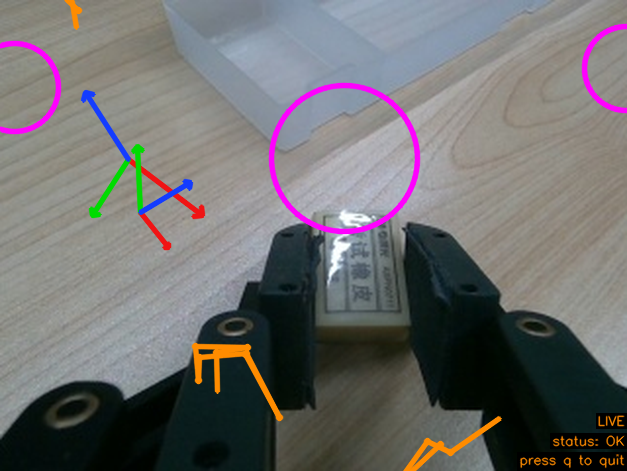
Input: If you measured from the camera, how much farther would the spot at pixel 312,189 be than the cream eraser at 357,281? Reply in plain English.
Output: Just about 0.045m.
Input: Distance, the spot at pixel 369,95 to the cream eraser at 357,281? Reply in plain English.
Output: It's about 0.085m.
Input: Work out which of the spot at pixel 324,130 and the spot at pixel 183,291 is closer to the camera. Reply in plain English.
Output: It looks like the spot at pixel 183,291 is nearer.
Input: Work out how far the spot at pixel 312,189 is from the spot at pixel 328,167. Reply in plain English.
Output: About 0.010m, straight-line.
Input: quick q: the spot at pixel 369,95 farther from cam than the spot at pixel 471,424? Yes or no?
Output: yes
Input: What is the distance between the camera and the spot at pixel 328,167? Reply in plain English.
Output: Approximately 0.138m.
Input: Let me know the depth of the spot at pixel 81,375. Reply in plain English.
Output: 0.103m, roughly.
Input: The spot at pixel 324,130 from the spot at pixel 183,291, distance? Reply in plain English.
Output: About 0.072m apart.
